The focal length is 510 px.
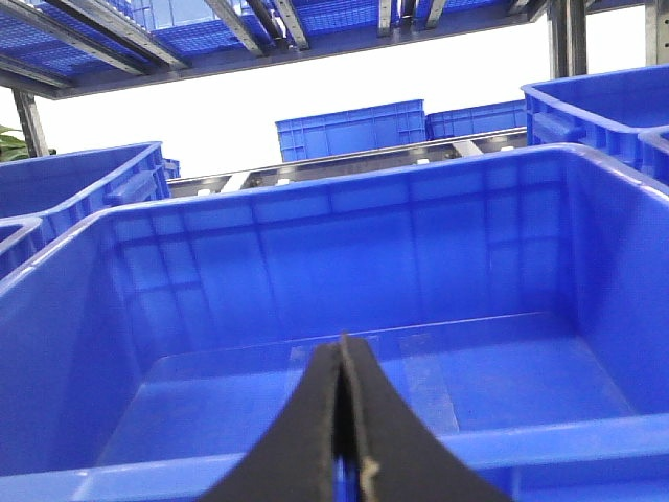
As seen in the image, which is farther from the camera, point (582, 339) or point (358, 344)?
point (582, 339)

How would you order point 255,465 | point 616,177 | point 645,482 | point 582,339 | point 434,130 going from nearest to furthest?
point 255,465 → point 645,482 → point 616,177 → point 582,339 → point 434,130

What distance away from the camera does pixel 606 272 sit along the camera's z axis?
1.246 ft

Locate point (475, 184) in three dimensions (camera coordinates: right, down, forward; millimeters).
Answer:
(116, -48, 436)

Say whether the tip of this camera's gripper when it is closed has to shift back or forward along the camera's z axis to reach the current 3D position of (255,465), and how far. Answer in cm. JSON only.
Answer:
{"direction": "back", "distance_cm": 4.7}

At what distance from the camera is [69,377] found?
379 mm

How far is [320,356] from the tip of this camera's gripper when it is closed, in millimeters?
15

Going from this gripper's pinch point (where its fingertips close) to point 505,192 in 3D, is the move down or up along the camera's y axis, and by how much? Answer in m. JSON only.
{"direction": "up", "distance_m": 0.073}

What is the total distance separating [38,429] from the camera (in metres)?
0.34

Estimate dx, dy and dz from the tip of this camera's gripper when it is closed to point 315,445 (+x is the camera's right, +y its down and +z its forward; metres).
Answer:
(-0.004, -0.002, -0.043)

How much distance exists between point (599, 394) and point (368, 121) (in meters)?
1.12

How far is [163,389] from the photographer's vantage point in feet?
1.53

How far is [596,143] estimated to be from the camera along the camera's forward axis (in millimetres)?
502

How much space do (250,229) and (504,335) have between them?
0.809 feet

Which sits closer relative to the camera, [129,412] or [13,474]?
[13,474]

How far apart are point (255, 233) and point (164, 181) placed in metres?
0.35

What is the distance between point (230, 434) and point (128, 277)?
0.17 metres

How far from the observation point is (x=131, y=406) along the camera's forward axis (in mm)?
450

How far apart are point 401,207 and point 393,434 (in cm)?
37.6

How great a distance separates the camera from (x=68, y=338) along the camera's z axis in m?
0.38

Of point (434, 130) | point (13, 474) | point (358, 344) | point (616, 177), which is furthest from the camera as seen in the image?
point (434, 130)

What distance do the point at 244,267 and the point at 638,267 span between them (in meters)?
0.31

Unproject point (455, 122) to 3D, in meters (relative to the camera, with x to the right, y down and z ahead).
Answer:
(0.382, -0.384, 1.676)

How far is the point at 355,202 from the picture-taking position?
444 millimetres

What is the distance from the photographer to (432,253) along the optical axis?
461 millimetres

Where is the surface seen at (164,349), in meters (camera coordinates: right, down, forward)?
(-0.171, 0.108, 0.508)

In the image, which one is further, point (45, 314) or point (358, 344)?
point (45, 314)
